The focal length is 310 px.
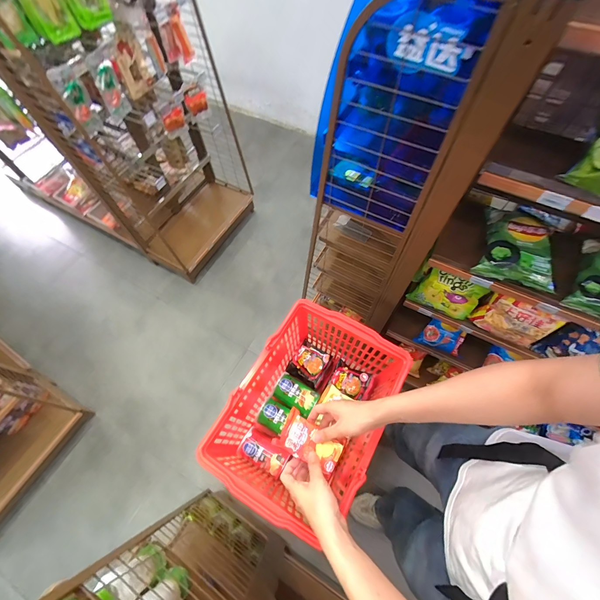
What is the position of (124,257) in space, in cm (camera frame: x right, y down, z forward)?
(-105.1, -25.5, 187.8)

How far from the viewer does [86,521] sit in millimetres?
1241

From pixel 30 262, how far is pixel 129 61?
4.744ft

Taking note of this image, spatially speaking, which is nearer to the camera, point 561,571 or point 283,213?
point 561,571

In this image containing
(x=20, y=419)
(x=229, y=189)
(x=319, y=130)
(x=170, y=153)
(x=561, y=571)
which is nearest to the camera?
(x=561, y=571)

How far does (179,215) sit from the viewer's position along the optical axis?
2.01 m

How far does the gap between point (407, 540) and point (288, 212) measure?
1.70m

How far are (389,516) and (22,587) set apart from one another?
1.38 m

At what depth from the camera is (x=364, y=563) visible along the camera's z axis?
1.360 ft

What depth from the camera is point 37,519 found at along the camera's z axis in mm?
1282

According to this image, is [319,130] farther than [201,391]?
No

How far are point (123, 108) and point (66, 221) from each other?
4.630 feet

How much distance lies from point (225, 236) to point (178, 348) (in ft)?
2.23

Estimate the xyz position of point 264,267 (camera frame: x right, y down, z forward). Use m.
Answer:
(-0.214, -0.201, 1.906)

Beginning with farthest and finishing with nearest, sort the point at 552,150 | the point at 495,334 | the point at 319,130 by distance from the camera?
the point at 495,334, the point at 552,150, the point at 319,130

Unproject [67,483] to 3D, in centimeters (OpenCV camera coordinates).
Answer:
(-101.0, 79.6, 136.0)

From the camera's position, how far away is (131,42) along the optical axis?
106.3 cm

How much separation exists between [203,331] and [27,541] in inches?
41.34

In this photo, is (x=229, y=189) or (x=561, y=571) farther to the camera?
(x=229, y=189)

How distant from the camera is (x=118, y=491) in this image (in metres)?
1.32

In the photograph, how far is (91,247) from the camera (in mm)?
1979

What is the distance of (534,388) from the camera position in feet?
1.30

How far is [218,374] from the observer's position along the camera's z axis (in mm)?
1550
